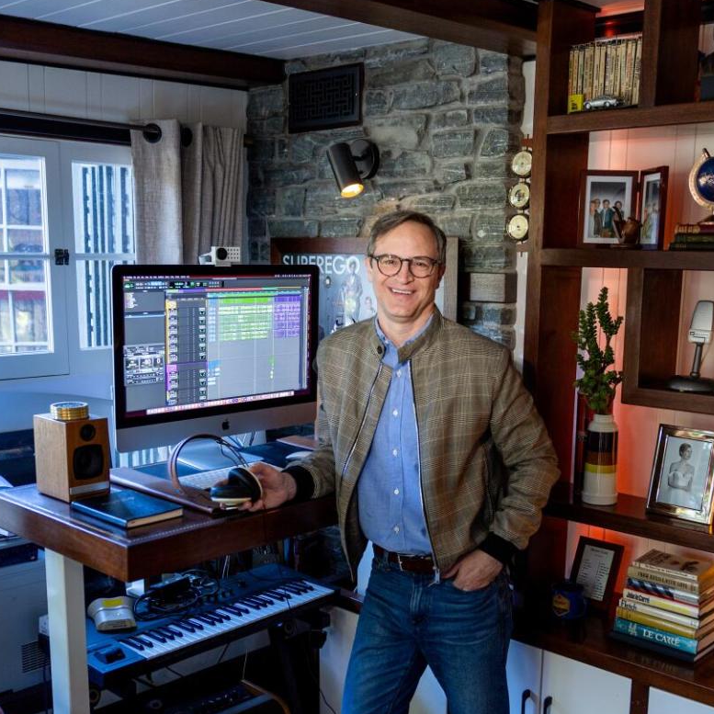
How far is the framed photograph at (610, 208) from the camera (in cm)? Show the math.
Edges: (610, 170), (610, 245)
True size ≈ 20.4 cm
Apparent size = 245 - 170 = 75 px
Focal length ≈ 1030 px
Distance from the camera = focal length * true size / apparent size = 1030 * 20.4 / 75 = 280.2 cm
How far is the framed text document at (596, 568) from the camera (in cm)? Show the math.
Edges: (605, 541), (589, 606)
True size ≈ 19.3 cm
Apparent size = sqrt((605 - 589)^2 + (606 - 541)^2) = 67 px
Distance from the camera = focal length * true size / apparent size = 1030 * 19.3 / 67 = 296.7 cm
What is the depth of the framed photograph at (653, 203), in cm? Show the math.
Edges: (654, 168), (650, 250)
True size ≈ 21.5 cm
Apparent size = sqrt((654 - 650)^2 + (250 - 168)^2) = 82 px
Distance from the camera = focal length * true size / apparent size = 1030 * 21.5 / 82 = 270.1 cm
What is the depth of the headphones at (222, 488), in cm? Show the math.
Edges: (171, 482), (260, 482)
True size ≈ 20.2 cm
Apparent size = 260 - 171 = 89 px
Distance from the camera = focal length * true size / apparent size = 1030 * 20.2 / 89 = 233.8 cm
